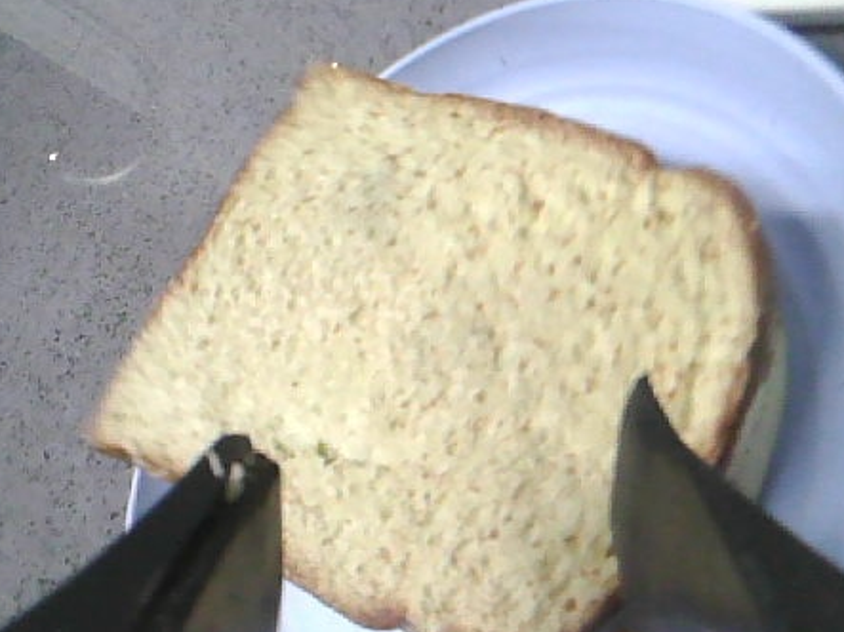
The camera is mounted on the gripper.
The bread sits 87 mm from the gripper's fingertips.
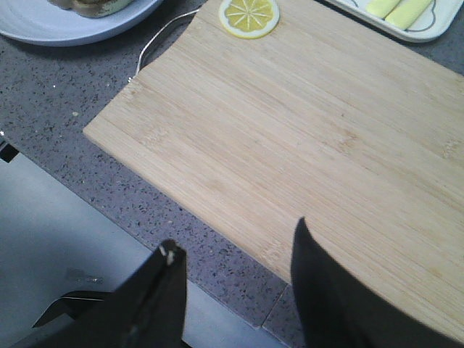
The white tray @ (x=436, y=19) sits 366 mm from the gripper's fingertips.
